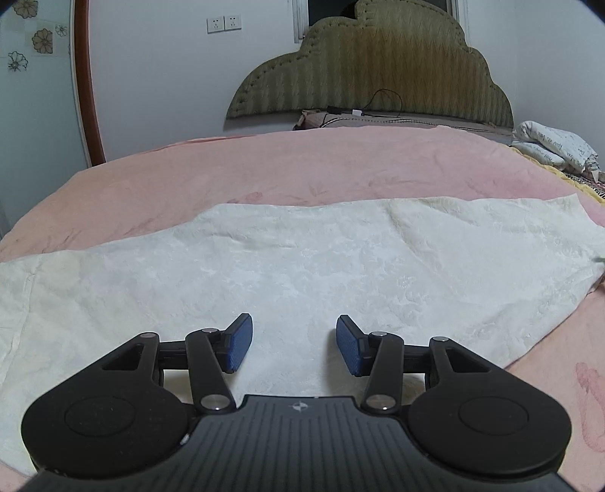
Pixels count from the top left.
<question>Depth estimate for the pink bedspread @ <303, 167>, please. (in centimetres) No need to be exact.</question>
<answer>Approximately 47 cm.</answer>
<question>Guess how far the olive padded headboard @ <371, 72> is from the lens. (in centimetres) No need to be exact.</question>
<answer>Approximately 124 cm.</answer>
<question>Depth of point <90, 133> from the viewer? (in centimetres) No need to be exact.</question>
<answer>Approximately 110 cm.</answer>
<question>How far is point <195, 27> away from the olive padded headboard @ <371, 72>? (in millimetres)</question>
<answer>Approximately 956 mm.</answer>
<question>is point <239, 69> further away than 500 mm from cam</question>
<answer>Yes.</answer>
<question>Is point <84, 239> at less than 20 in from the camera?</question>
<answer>Yes.</answer>
